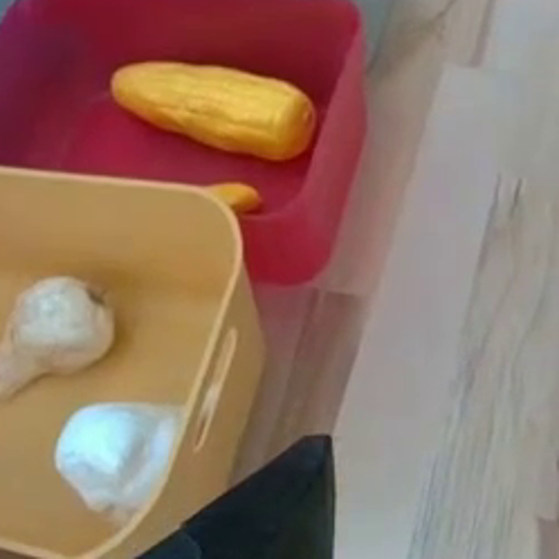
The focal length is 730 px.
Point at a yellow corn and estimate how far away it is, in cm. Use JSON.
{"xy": [241, 113], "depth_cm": 35.1}
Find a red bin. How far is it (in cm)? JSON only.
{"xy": [32, 115], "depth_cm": 38.5}
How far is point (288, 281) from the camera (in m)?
0.344
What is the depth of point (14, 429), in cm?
32.9
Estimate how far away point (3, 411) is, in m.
0.334
